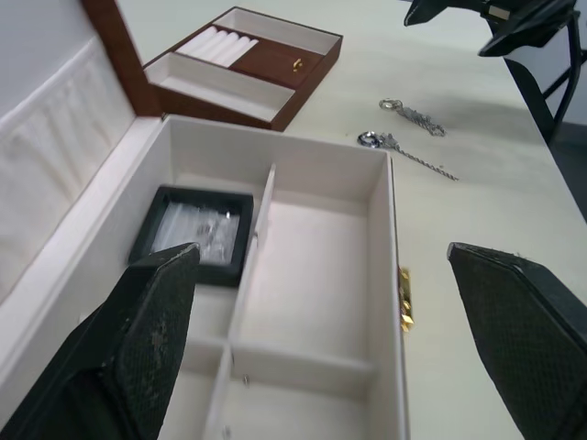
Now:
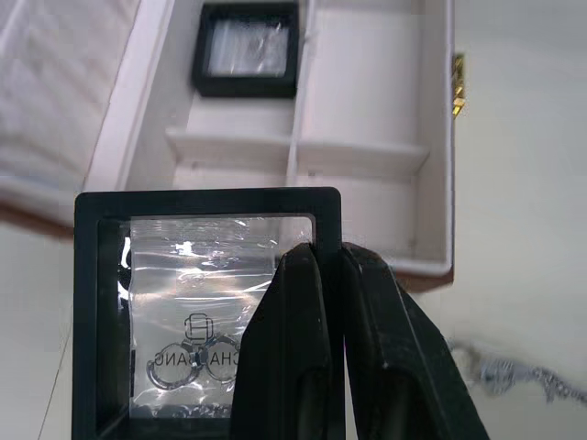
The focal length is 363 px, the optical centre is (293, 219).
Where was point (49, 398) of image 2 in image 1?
out of view
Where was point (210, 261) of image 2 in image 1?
out of view
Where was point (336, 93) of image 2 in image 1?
[282, 286]
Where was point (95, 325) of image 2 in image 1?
out of view
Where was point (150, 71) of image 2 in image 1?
[80, 251]
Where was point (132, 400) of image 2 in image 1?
out of view
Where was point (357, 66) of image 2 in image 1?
[305, 261]
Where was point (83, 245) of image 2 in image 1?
moved
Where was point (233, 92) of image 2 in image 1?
hidden
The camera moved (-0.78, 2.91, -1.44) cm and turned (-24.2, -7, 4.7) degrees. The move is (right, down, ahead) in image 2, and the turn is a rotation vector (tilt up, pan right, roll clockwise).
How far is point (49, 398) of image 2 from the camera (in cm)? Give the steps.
In image 1: out of view, so can't triangulate
Depth by eye: about 21.3 cm
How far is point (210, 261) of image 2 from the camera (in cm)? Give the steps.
In image 1: out of view, so can't triangulate
Depth by eye: about 10.2 cm
